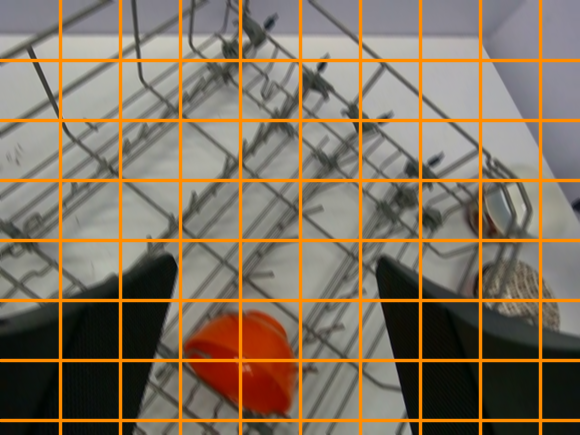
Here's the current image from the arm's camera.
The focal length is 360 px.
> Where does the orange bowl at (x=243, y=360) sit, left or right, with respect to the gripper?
Left.
